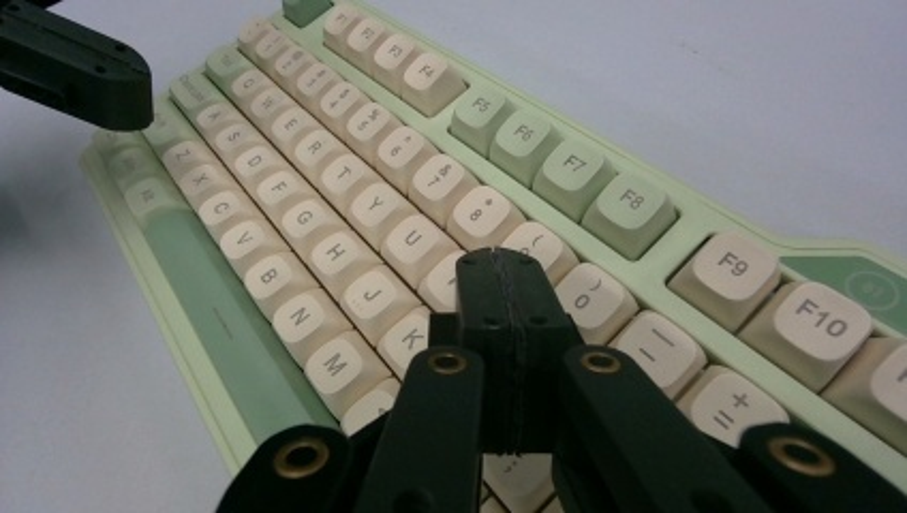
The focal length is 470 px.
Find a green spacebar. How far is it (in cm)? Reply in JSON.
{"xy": [279, 402], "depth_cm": 11.9}
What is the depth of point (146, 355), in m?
0.167
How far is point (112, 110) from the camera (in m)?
0.144
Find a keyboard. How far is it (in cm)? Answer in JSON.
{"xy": [341, 159], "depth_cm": 15.7}
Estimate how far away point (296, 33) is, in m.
0.210
